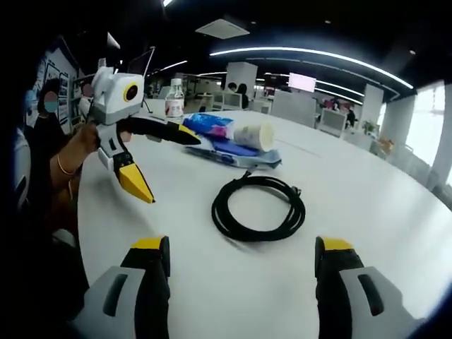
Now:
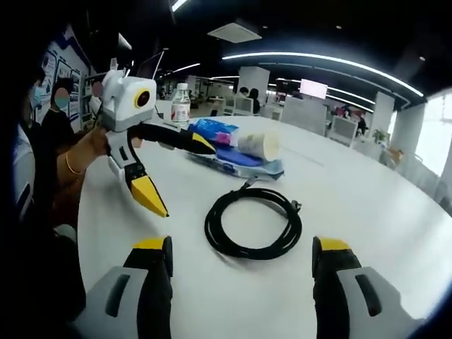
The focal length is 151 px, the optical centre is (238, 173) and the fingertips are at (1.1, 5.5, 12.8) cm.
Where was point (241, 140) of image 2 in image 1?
[237, 132]
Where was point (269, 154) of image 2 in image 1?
[265, 144]
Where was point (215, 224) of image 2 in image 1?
[223, 211]
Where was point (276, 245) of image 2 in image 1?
[283, 227]
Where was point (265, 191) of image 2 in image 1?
[267, 178]
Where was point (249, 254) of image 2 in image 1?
[258, 237]
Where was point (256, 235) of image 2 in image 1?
[263, 219]
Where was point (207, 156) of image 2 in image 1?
[204, 148]
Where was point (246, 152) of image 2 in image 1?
[242, 144]
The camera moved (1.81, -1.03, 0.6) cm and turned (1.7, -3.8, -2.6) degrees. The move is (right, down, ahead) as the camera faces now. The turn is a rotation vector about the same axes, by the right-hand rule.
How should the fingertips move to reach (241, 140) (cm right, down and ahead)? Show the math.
Match in image 1: (237, 132)
Lens distortion: small
With the camera's turn undone = (237, 132) rotated by (-1.7, 3.8, 2.6) degrees = (249, 137)
Disparity in x = 249 - 241 = 8 px, too small to triangulate
Depth: about 35.5 cm
Right of the camera = (x - centre x) * depth / focal length = (241 - 238) * 35.5 / 151 = 0.7 cm
Down from the camera = (y - centre y) * depth / focal length = (140 - 173) * 35.5 / 151 = -7.8 cm
Offset = (right, down, depth) - fingertips = (0.7, -7.8, 35.5) - (1.1, 5.5, 12.8) = (-0.4, -13.3, 22.7) cm
Between the fingers? no
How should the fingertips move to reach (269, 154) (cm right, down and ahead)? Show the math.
Match in image 1: (265, 144)
Lens distortion: small
With the camera's turn undone = (265, 144) rotated by (-1.7, 3.8, 2.6) degrees = (277, 150)
Disparity in x = 277 - 269 = 8 px, too small to triangulate
Depth: about 33.2 cm
Right of the camera = (x - centre x) * depth / focal length = (269 - 238) * 33.2 / 151 = 6.8 cm
Down from the camera = (y - centre y) * depth / focal length = (154 - 173) * 33.2 / 151 = -4.2 cm
Offset = (right, down, depth) - fingertips = (6.8, -4.2, 33.2) - (1.1, 5.5, 12.8) = (5.7, -9.7, 20.4) cm
Between the fingers? no
